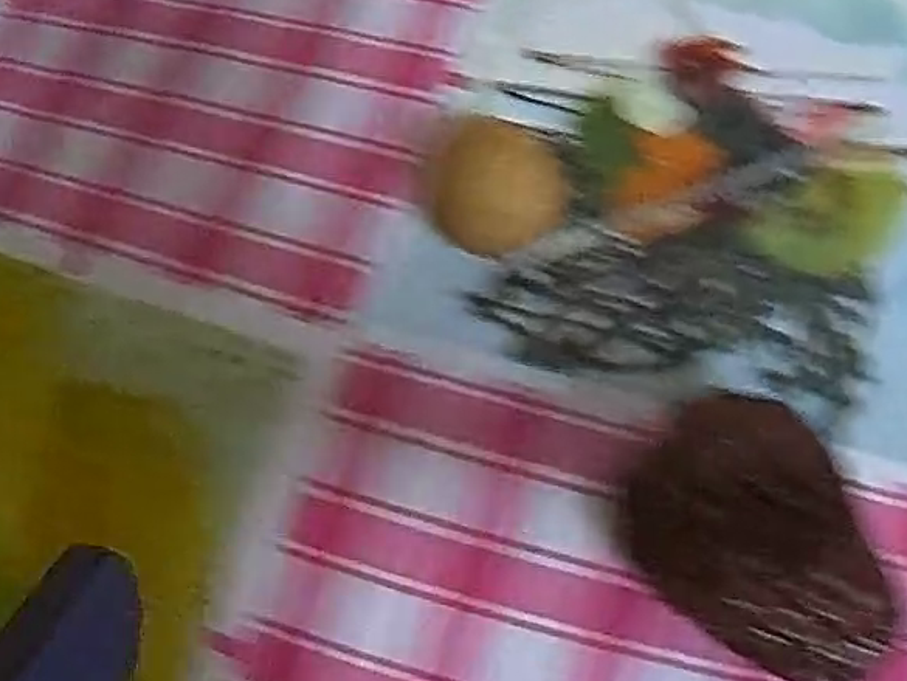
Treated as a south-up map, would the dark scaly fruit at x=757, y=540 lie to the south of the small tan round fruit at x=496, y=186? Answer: no
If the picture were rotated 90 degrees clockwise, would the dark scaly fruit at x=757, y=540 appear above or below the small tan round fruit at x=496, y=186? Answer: below
